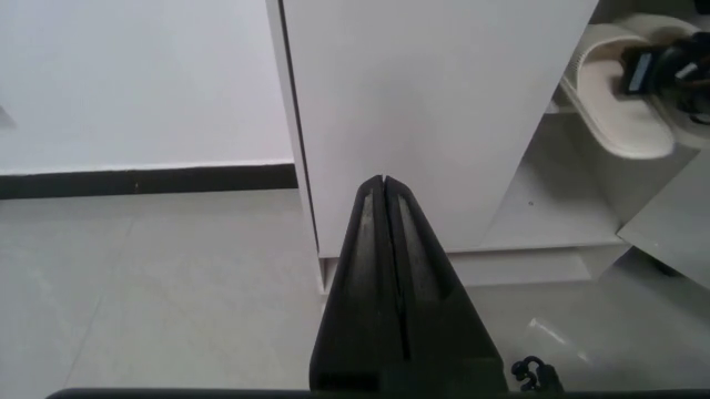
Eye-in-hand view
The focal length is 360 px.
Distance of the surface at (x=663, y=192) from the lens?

41.8 cm

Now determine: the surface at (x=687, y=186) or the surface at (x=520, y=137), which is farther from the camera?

the surface at (x=687, y=186)

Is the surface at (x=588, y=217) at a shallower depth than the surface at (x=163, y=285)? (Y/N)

Y

